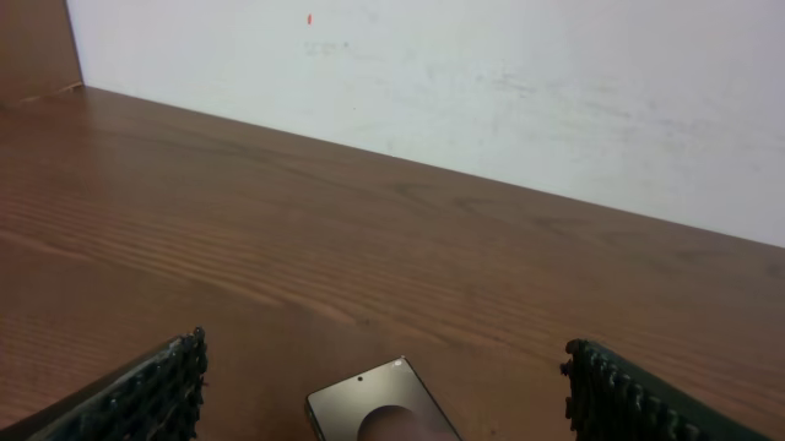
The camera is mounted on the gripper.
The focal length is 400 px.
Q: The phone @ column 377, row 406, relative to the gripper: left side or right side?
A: Looks like left.
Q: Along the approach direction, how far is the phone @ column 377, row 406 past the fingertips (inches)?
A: Around 4.1 in forward.
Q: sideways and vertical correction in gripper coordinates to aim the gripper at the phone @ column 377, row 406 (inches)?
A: Move the gripper 0.4 in left and 5.7 in down.
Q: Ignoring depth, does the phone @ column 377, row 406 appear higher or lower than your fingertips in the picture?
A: The phone @ column 377, row 406 is lower in the picture.
